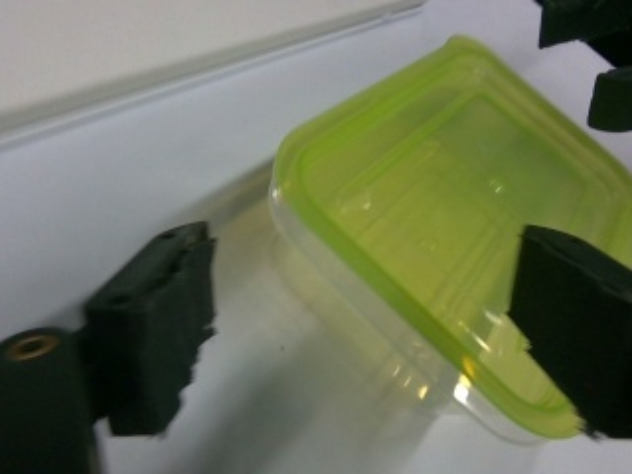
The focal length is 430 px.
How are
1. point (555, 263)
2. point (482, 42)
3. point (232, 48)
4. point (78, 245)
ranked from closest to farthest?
point (555, 263), point (78, 245), point (232, 48), point (482, 42)

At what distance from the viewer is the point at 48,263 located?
12.9 cm

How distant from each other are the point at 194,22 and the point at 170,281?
6.24 inches

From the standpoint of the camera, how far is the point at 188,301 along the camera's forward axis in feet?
0.258

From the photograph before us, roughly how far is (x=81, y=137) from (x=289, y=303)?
9.5cm

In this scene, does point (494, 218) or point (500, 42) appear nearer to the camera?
point (494, 218)

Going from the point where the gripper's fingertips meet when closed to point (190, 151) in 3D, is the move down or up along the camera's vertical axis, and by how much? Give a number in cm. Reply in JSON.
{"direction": "up", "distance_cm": 4.1}

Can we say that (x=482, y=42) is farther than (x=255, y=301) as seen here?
Yes

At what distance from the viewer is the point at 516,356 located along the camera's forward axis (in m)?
0.173

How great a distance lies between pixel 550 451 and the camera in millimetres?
158

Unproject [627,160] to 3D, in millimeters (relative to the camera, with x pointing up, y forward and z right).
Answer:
(57, 311, 231)

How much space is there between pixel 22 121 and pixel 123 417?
12.0cm

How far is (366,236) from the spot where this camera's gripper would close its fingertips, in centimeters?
6.6

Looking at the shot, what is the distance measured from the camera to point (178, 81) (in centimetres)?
18.0

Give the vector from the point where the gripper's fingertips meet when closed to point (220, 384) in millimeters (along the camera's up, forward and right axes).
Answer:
(-37, 16, -41)

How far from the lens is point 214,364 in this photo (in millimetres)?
132

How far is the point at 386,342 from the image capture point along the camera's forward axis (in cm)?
15.7

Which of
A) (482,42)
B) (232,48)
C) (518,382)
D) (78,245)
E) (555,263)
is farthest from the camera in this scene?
(482,42)

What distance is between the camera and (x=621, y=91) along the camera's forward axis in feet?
0.492

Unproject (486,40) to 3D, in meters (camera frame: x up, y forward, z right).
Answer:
(0.154, 0.332, 0.134)

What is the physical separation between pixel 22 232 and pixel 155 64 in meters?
0.080

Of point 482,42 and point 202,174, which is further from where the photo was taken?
point 482,42

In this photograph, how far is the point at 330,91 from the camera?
0.223m

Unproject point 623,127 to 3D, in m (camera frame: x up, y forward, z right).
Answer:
(0.041, 0.158, 0.116)

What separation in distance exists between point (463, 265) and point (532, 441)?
0.072 meters

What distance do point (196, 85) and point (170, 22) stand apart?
0.092ft

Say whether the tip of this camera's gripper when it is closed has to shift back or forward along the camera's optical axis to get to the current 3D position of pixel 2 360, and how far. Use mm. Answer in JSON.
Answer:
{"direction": "back", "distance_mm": 52}
